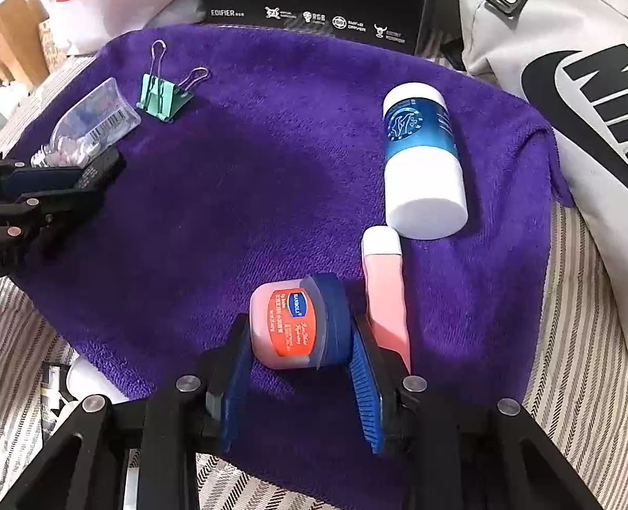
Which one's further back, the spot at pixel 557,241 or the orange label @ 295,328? the spot at pixel 557,241
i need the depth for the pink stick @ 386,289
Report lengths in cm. about 12.4 centimeters
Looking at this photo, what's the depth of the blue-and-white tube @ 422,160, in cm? about 12.1 centimeters
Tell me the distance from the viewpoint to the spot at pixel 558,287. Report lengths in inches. about 5.4 inches
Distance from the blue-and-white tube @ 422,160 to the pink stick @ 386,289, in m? about 0.055 meters
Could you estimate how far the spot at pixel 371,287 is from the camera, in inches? about 4.9 inches
